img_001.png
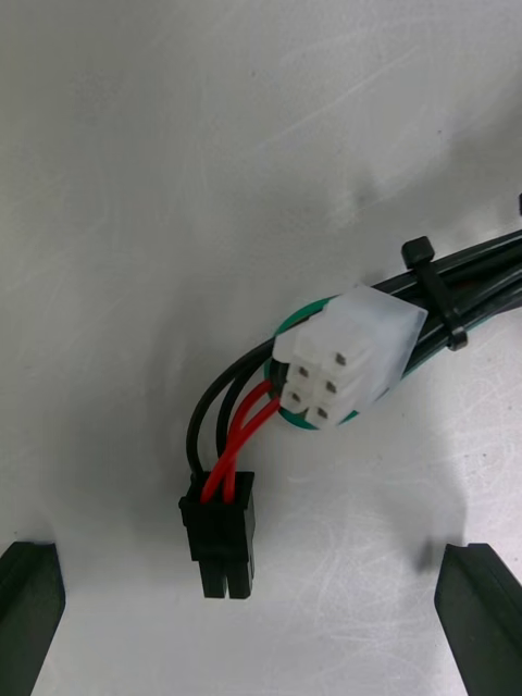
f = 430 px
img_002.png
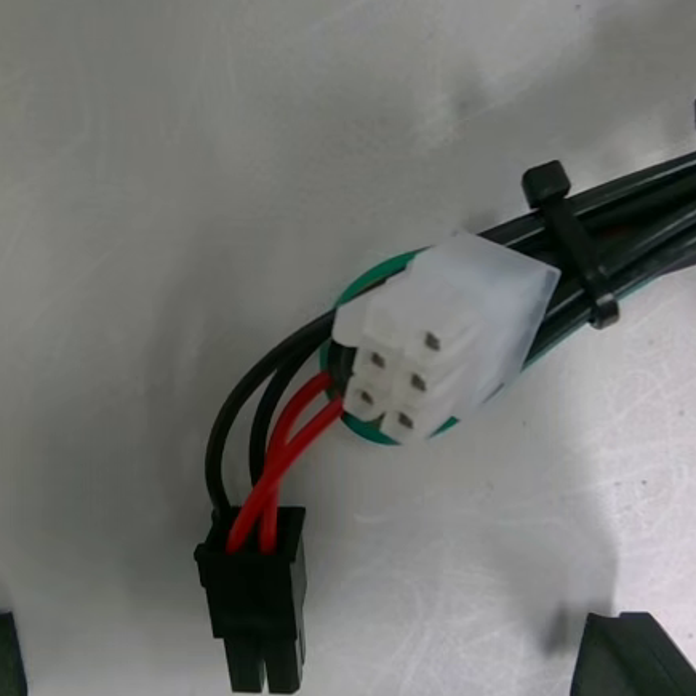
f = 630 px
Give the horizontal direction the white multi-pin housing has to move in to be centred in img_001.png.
Left.
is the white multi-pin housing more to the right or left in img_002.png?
Right.
